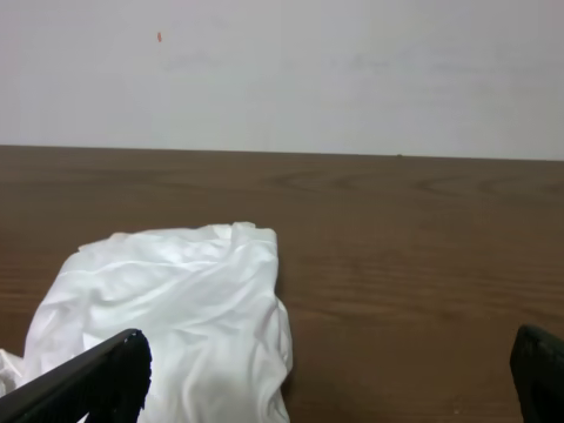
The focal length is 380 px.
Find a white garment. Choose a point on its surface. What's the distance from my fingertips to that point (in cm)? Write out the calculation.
Where the fingertips would meet: pixel (319, 346), depth: about 9.5 cm
White garment: pixel (170, 282), depth: about 28.1 cm
Ahead = object depth - fingertip depth = 28.1 - 9.5 = 18.6 cm
Right of the fingertips: about -11.2 cm
Down from the fingertips: about 1.8 cm
Distance = sqrt(ahead^2 + right^2 + down^2) = sqrt(18.6^2 + (-11.2)^2 + 1.8^2) = 21.8 cm
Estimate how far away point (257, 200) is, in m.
0.48
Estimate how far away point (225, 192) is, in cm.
49.8
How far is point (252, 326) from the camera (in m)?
0.23
